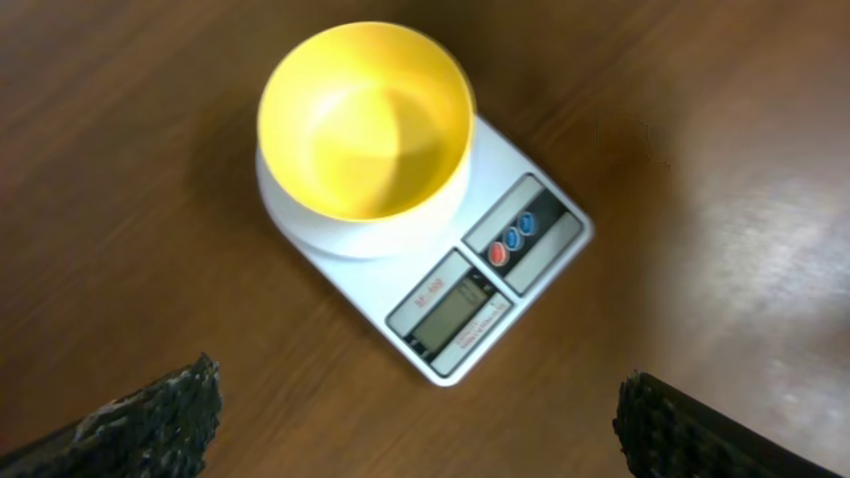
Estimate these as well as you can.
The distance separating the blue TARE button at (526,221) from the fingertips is 21.4 cm.
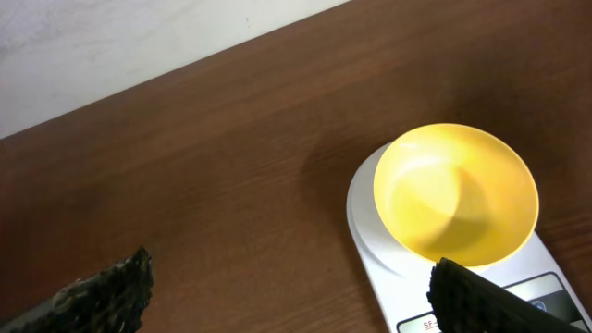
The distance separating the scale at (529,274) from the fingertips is 26.2 cm.
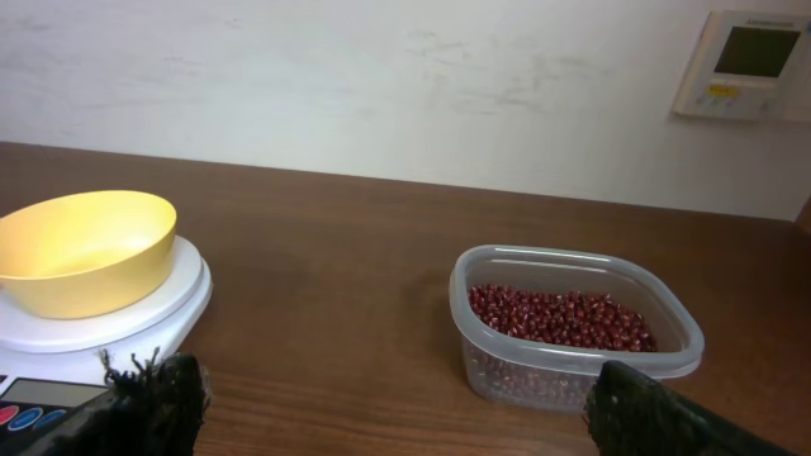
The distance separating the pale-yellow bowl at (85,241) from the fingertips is 35.6 cm.
